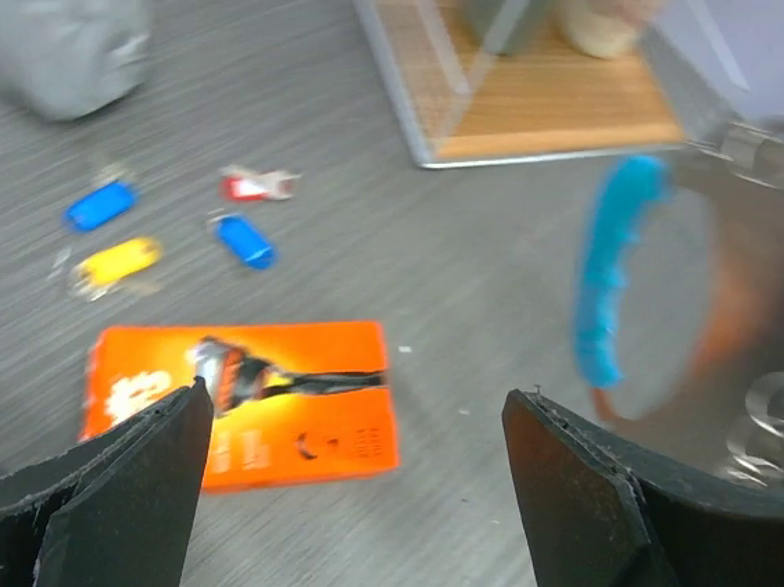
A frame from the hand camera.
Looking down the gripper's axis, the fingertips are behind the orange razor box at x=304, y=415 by 3.8 inches.
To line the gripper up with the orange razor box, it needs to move 1.5 inches to the left.
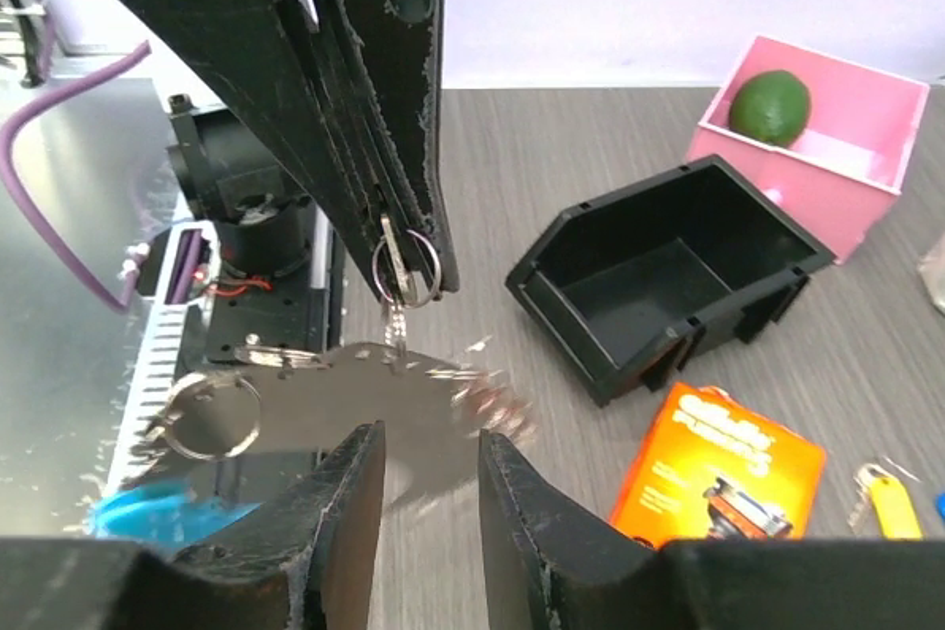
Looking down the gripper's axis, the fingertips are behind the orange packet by 4.4 inches.
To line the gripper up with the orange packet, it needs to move 6.7 inches to the right.
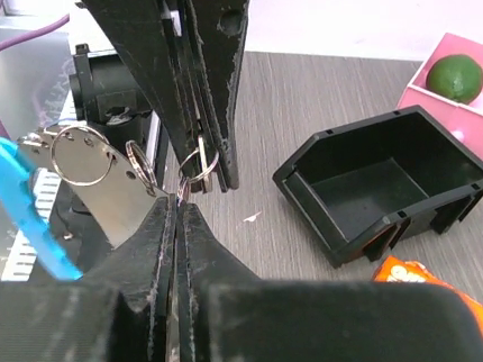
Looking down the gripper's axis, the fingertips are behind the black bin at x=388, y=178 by 9.1 inches.
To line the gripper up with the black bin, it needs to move 9.5 inches to the right.
